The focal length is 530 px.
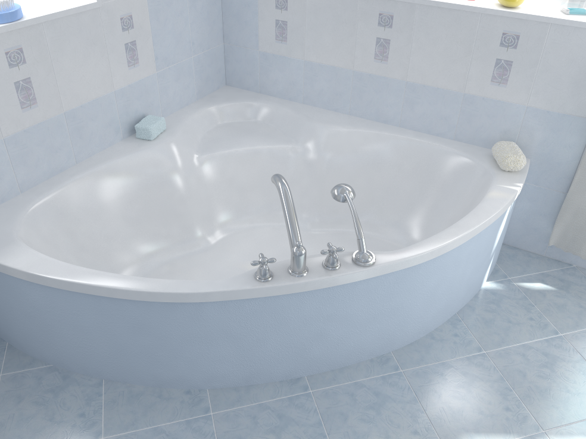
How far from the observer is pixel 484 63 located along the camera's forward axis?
2109 mm

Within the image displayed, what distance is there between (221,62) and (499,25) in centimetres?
135

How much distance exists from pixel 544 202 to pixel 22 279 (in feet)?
6.65

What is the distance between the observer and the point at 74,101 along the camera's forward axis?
1981 mm

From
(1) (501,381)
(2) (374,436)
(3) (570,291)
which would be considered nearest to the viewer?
(2) (374,436)

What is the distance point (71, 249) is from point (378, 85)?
57.5 inches

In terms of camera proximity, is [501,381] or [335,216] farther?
[335,216]

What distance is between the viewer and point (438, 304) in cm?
191

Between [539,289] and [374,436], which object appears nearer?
[374,436]

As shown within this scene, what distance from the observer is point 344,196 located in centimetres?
170

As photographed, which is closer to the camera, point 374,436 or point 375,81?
point 374,436

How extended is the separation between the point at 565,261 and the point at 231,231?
151 cm

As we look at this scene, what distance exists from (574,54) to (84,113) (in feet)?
6.08

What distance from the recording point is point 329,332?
1722 mm

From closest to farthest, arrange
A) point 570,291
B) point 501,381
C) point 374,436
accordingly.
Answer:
1. point 374,436
2. point 501,381
3. point 570,291

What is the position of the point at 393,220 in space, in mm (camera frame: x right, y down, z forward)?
(465, 4, 2427)

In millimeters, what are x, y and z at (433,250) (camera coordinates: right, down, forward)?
(451, 98, 1686)

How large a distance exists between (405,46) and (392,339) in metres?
1.22

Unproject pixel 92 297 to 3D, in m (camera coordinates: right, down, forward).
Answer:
(-0.59, 0.23, 1.56)

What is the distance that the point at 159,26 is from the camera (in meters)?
2.25

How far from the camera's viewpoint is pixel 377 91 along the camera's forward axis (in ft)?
7.87

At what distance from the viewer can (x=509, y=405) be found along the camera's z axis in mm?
1733

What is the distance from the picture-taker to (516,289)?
7.23ft
